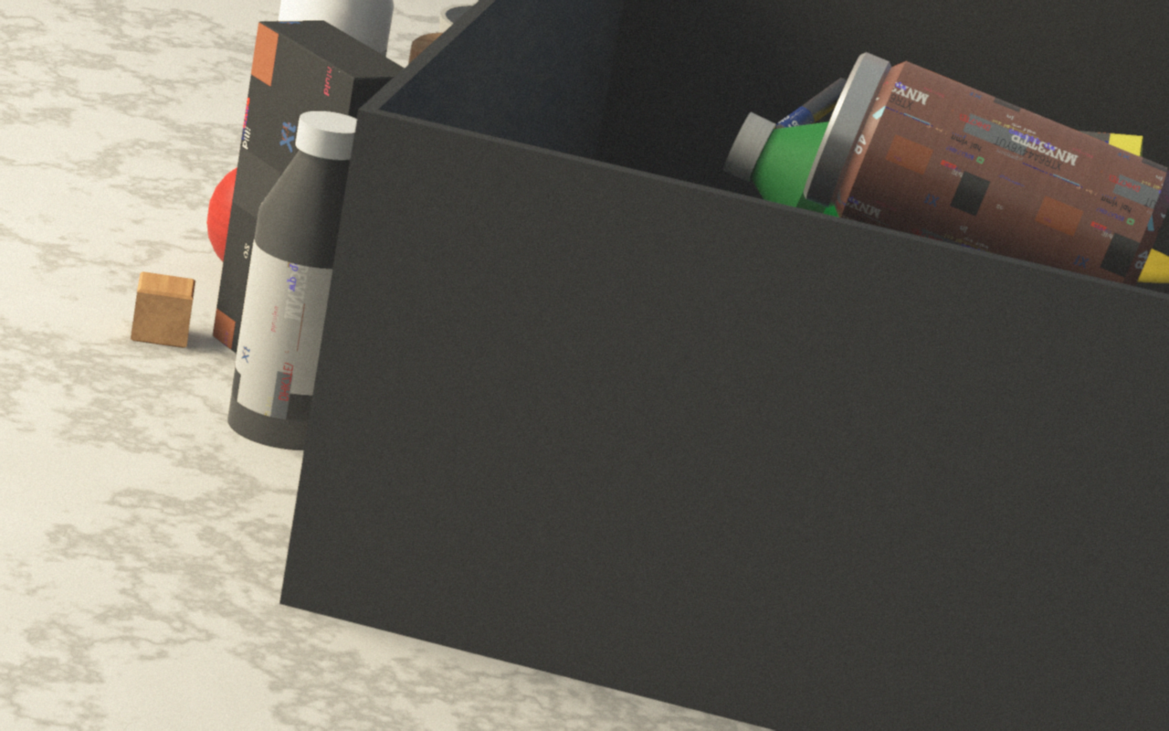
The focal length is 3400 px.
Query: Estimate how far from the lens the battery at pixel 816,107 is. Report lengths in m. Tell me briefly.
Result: The camera is 1.68 meters from the battery at pixel 816,107.
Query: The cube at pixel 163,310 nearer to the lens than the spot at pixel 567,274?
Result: no
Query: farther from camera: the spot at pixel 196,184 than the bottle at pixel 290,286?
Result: yes
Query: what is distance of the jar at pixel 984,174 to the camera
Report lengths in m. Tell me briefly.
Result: The camera is 1.49 meters from the jar at pixel 984,174.
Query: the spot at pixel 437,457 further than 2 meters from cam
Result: no
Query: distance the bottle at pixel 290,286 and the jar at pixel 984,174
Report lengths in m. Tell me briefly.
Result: About 0.32 meters apart.
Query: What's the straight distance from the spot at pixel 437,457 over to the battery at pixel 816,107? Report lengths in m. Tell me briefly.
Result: ~0.37 meters
